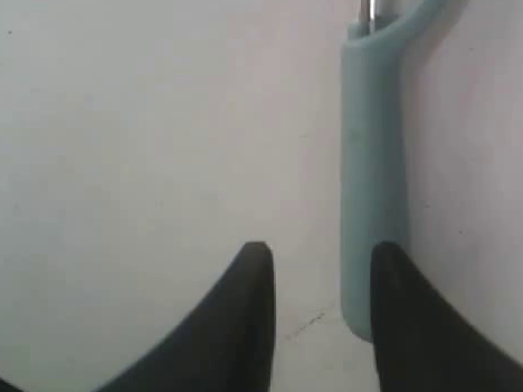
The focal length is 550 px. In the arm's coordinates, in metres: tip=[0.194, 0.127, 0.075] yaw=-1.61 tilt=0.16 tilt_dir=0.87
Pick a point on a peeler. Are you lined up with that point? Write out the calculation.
Peeler: pixel (372, 161)
Spot straight below the gripper: (340, 217)
Gap right in the image ~ 0.010 m
Gap up in the image ~ 0.020 m
Image right, in the arm's axes = (cos(yaw), sin(yaw)) = (cos(-1.61), sin(-1.61)) = (-0.039, -0.999)
Image up, in the arm's axes = (-sin(yaw), cos(yaw)) = (0.999, -0.039)
Move = gap right * image right + gap up * image up = 0.010 * (-0.039, -0.999) + 0.020 * (0.999, -0.039) = (0.020, -0.011) m
Target = tip + move = (0.194, 0.127) + (0.020, -0.011) = (0.214, 0.116) m
Distance to move = sqrt(0.020**2 + (-0.011)**2) = 0.023 m
Lined up (within 0.02 m)? 0.023 >= 0.02, so no
